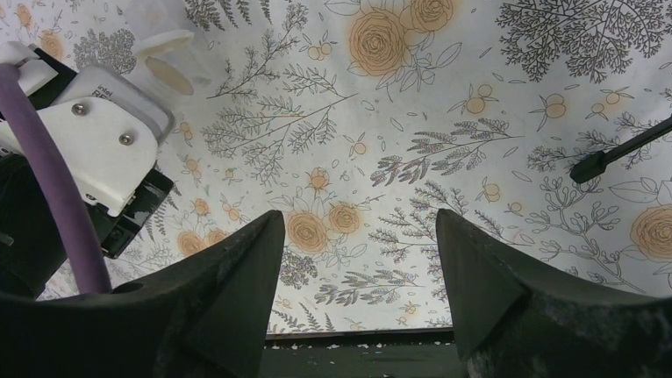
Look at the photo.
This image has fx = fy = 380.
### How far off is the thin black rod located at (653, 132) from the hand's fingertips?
16.1 centimetres

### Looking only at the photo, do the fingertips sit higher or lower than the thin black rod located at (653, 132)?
lower

